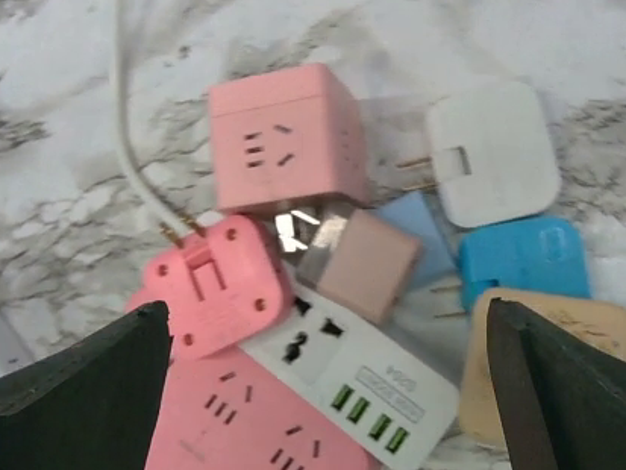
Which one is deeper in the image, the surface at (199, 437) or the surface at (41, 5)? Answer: The surface at (41, 5)
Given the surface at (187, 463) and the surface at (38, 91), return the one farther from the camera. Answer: The surface at (38, 91)
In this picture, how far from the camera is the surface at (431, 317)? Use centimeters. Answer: Around 29.4 cm
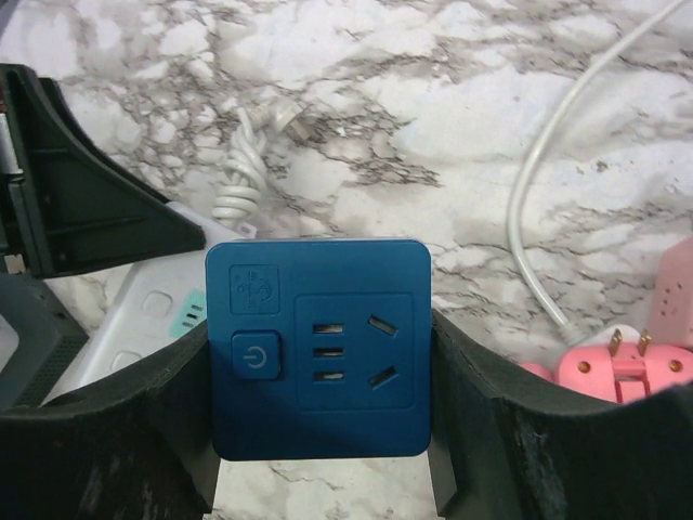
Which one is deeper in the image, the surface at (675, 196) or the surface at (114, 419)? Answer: The surface at (675, 196)
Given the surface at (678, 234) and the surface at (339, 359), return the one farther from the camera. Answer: The surface at (678, 234)
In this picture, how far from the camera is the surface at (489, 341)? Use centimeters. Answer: Around 27.1 cm
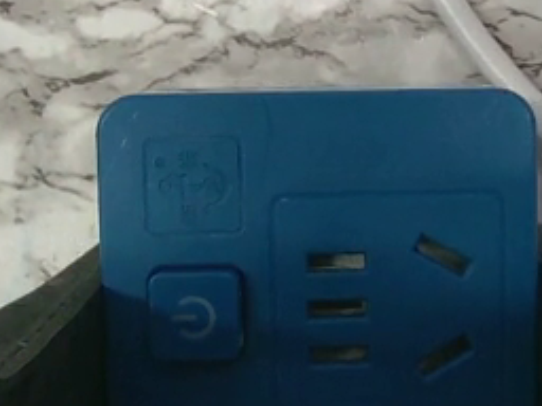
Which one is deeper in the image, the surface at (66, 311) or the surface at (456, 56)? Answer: The surface at (456, 56)
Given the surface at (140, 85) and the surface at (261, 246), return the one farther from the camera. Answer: The surface at (140, 85)
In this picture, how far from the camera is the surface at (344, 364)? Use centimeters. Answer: Around 11.4 cm
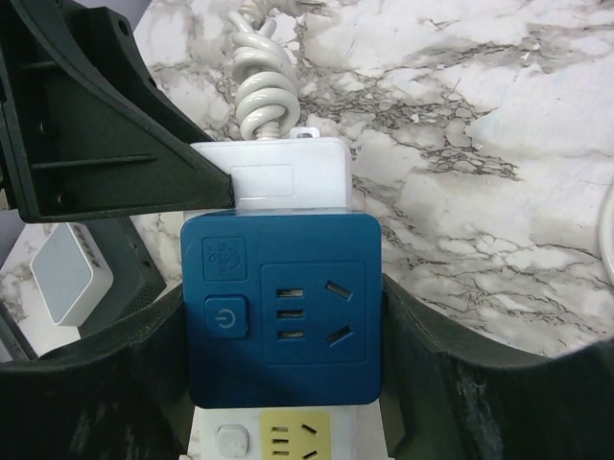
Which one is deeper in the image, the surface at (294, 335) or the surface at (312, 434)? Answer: The surface at (312, 434)
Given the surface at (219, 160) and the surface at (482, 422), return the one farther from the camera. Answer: The surface at (219, 160)
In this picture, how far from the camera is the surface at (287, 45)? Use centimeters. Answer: Around 38.7 cm
